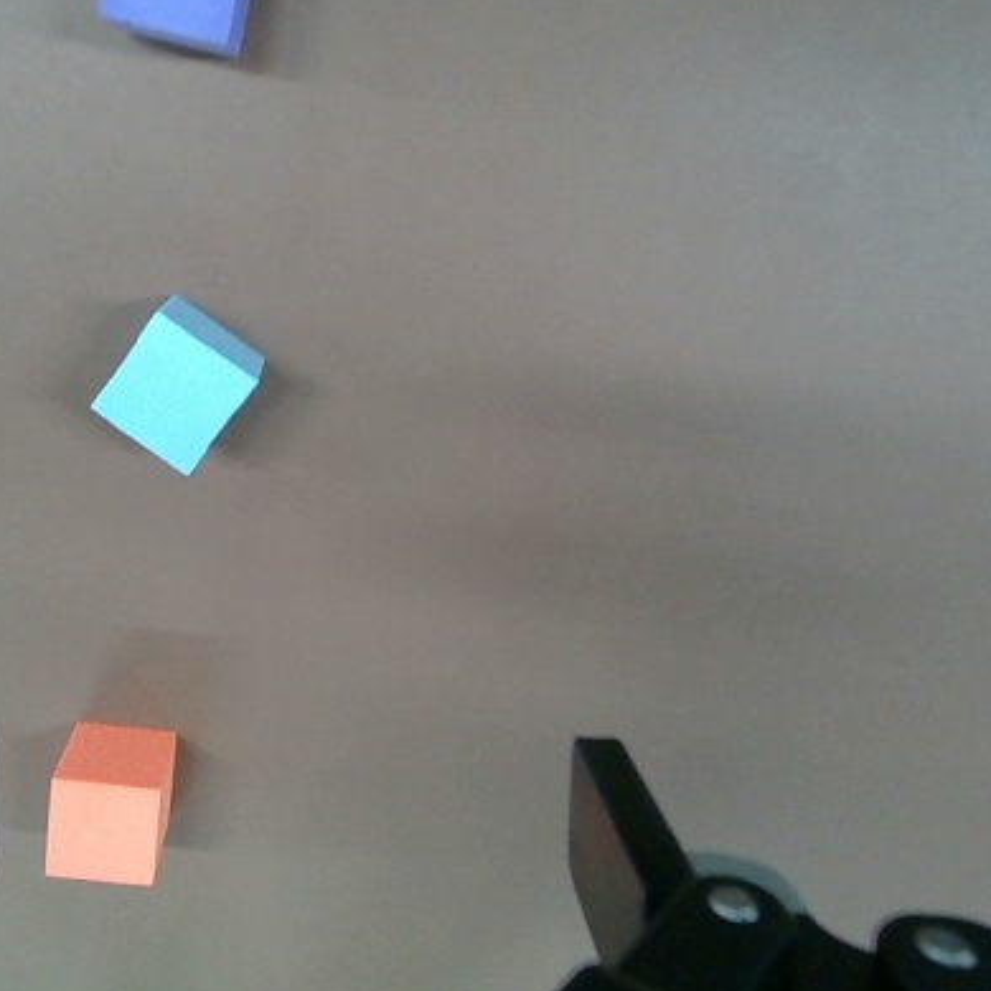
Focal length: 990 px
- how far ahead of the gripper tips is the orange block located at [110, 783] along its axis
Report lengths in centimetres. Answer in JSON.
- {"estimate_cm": 35.8}
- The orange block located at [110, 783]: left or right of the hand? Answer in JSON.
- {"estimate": "left"}
